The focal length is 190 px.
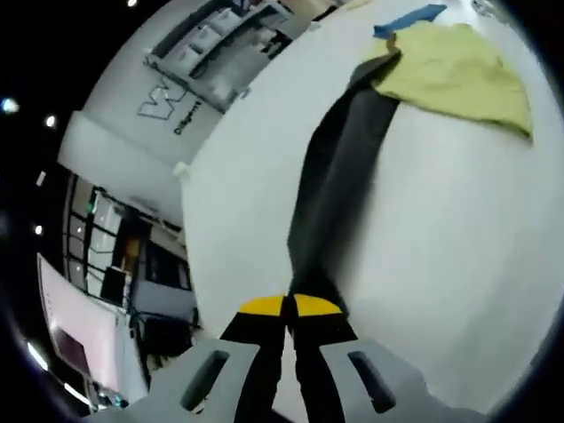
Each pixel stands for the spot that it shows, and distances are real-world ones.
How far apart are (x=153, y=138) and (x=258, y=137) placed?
2413 mm

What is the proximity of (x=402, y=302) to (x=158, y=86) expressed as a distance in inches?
113.41

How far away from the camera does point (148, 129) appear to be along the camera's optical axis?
6.127 feet

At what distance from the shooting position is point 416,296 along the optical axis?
0.340 ft

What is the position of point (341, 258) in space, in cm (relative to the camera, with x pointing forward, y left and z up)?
(16.4, -5.4, -4.3)

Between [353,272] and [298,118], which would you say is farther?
[298,118]

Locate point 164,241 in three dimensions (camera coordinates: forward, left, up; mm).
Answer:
(2067, 1501, -379)

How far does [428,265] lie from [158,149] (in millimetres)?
2778

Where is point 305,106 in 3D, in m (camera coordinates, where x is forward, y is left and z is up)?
(0.323, -0.045, 0.203)

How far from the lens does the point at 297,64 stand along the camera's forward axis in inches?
19.66

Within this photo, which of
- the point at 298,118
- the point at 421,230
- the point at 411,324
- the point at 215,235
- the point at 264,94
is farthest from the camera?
the point at 264,94

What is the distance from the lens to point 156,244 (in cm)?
189.8

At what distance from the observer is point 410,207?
0.13 meters

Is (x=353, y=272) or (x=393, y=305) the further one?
(x=353, y=272)

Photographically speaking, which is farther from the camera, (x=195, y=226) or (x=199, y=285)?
(x=195, y=226)

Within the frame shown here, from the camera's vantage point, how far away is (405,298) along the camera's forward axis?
0.11 metres

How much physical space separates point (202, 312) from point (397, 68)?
520 mm

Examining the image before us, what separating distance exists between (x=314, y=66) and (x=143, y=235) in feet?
7.98

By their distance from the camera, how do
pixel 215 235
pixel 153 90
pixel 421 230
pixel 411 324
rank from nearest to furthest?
pixel 411 324
pixel 421 230
pixel 215 235
pixel 153 90

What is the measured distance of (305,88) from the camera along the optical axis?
362 millimetres

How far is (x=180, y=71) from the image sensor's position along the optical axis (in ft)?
4.56

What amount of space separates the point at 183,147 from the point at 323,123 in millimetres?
2571

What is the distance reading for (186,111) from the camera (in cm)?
203.7
